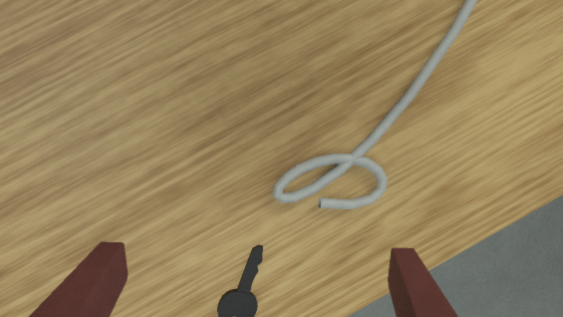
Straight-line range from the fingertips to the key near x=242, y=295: 0.14 metres.
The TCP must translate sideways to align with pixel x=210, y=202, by 0.03 metres left.
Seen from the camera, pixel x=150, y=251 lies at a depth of 0.28 metres.
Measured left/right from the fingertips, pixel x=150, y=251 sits 0.07 metres left.
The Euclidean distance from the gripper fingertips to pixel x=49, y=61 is 0.15 metres.
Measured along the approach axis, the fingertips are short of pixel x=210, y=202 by 0.11 metres.
